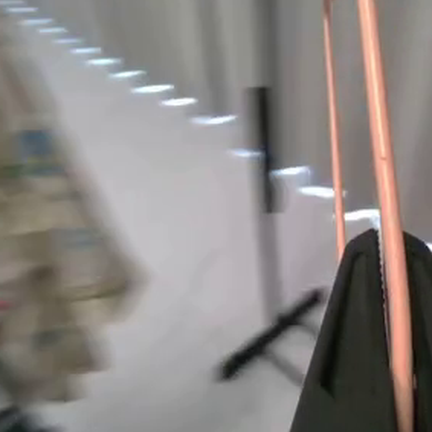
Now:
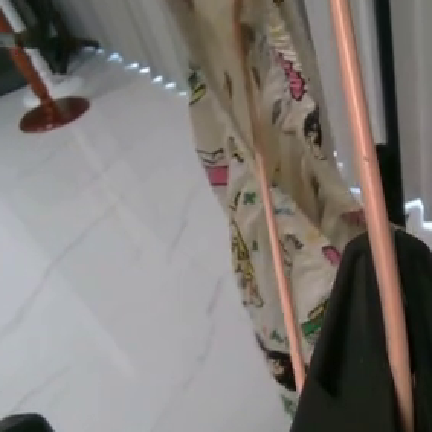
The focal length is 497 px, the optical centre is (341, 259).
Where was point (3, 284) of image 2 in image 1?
out of view
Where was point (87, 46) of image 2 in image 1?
out of view
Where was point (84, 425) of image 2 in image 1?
out of view
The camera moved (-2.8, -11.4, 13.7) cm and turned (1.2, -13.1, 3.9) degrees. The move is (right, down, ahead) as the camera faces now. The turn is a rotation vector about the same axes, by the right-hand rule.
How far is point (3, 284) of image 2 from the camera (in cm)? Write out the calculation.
In image 1: out of view, so can't triangulate
Estimated depth ≈ 182.2 cm
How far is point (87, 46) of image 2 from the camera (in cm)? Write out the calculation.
In image 1: out of view, so can't triangulate
Estimated depth ≈ 325.5 cm
